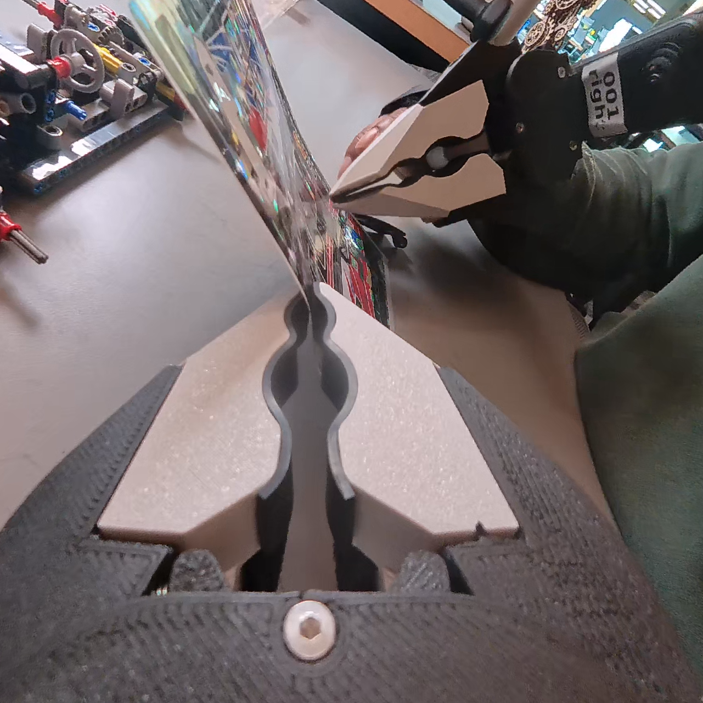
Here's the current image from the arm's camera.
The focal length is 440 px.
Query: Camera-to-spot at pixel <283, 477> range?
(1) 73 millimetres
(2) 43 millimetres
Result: 1
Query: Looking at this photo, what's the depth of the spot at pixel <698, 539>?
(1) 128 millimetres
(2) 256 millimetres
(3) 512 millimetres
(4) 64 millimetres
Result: 2
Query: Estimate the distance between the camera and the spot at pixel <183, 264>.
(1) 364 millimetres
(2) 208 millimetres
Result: 2
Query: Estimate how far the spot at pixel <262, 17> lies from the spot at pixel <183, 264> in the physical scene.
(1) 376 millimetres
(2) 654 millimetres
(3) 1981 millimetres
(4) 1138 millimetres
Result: 1
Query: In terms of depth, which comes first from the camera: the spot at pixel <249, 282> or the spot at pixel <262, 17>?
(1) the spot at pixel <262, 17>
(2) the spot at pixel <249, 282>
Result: 2
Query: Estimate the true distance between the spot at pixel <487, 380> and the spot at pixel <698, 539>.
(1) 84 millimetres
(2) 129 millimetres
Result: 2
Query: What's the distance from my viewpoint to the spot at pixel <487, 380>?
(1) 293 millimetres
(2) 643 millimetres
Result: 1
